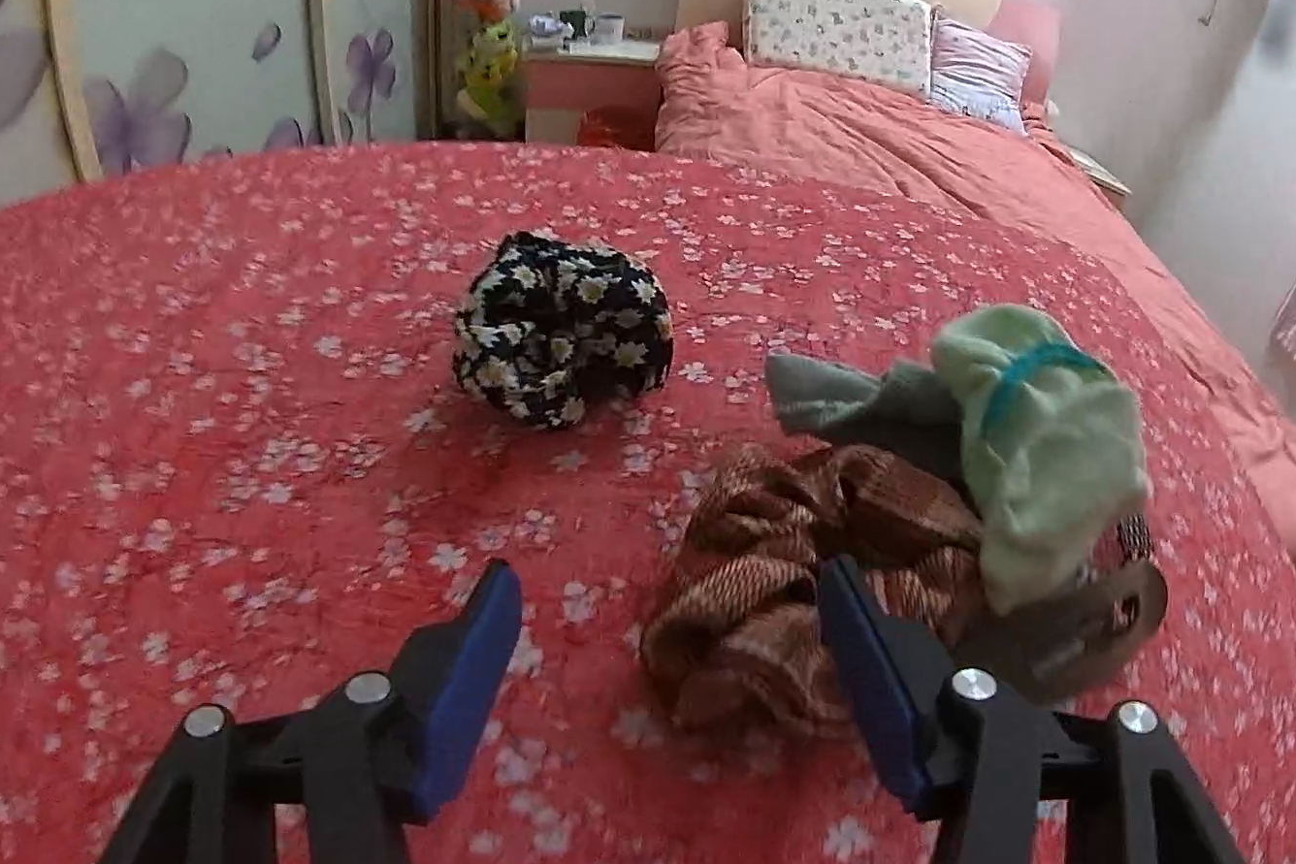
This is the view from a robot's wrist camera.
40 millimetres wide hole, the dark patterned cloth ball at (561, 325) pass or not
no
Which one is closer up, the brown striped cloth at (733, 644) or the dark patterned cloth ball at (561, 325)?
the brown striped cloth
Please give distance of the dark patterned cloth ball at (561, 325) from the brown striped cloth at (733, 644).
113 millimetres
